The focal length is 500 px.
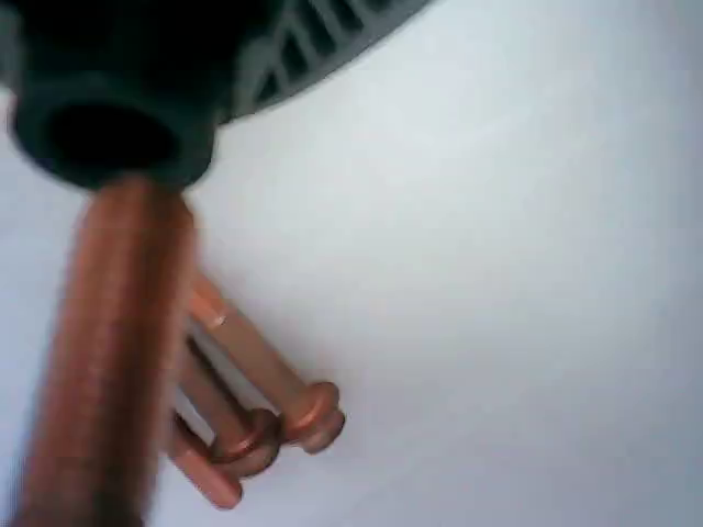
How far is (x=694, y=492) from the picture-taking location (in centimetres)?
21.4

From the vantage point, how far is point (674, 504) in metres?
0.211

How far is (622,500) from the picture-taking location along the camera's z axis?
0.212 meters

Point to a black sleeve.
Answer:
(110,109)
